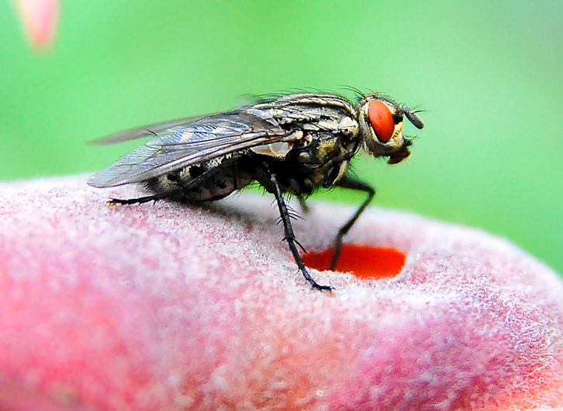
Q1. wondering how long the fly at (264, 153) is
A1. 13 millimeters.

